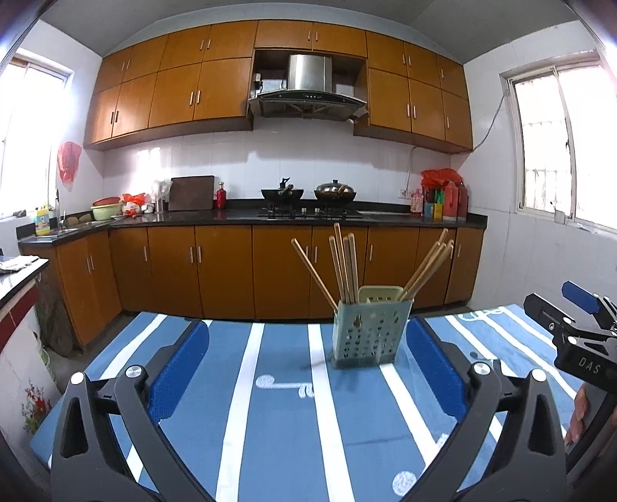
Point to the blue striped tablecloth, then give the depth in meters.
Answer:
[278, 417], 0.290 meters

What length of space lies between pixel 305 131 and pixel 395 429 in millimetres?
2094

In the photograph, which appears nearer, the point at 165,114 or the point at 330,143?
the point at 165,114

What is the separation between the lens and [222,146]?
6.022 feet

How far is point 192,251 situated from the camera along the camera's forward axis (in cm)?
144.9

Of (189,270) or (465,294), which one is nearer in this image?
(189,270)

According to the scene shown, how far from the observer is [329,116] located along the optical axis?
1822mm

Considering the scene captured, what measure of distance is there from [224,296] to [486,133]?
2598 millimetres

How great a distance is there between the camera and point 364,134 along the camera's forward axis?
1.87 m

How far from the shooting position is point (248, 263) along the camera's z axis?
152.2 cm

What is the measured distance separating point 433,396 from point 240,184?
77.83 inches

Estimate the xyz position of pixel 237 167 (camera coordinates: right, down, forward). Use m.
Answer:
(-0.601, -0.715, 1.895)

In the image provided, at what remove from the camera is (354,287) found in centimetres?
34.9

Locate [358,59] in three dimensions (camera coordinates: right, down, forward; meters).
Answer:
(0.425, -1.581, 1.469)

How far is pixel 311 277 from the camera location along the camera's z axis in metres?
1.61

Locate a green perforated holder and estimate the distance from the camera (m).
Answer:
[371,334], 0.394 m

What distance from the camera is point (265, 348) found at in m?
0.46

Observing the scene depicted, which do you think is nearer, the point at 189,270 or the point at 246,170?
the point at 189,270

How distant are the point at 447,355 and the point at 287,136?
209.6 centimetres
